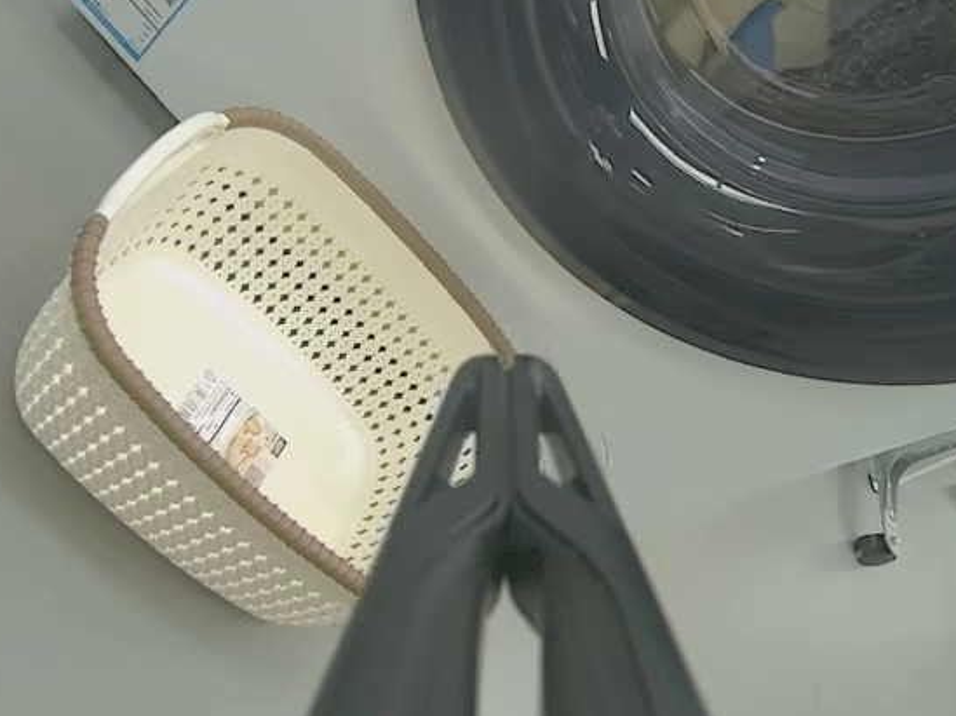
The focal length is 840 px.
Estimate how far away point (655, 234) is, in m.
0.488
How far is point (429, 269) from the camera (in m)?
0.563
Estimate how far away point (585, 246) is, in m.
0.499
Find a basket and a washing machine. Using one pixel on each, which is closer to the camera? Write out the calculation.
Basket: pixel (260, 328), depth ≈ 59.2 cm
Washing machine: pixel (948, 28), depth ≈ 44.4 cm
Comparison: 44.4 < 59.2
Answer: washing machine
